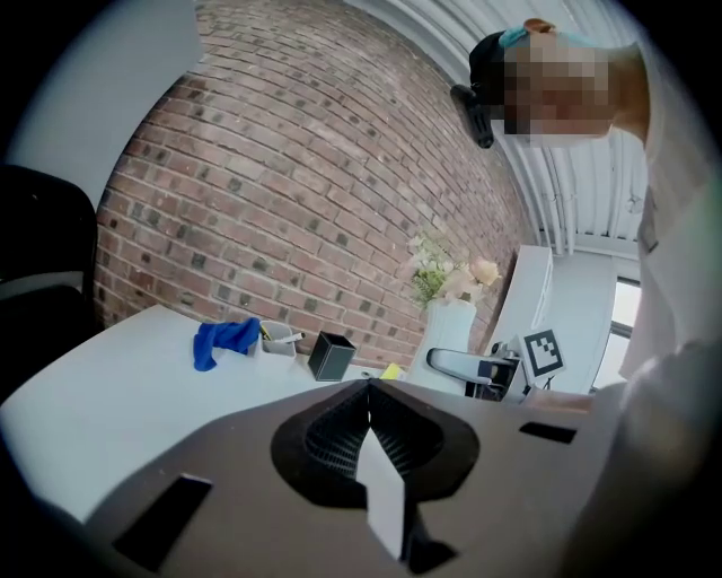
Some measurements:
The camera depth at the point at (x=212, y=242) is 37.4 cm.
The camera is separated from the point at (x=428, y=186) by 64.4 cm.
Of the point at (x=495, y=304) and the point at (x=445, y=225), the shallower in depth is the point at (x=445, y=225).
distance from the point at (x=311, y=227) to the point at (x=239, y=377) is roughly 44.1 cm
As the crow flies, the point at (x=428, y=186) to the point at (x=495, y=304) is 107.5 cm.
The point at (x=311, y=227) is farther from the camera than the point at (x=239, y=377) by 19.2 cm.
The Euclidean distance from the point at (x=445, y=225) to the point at (x=212, y=242) measures 89.5 cm.
The estimated depth of the point at (x=345, y=178) from the camera is 49.8 cm.
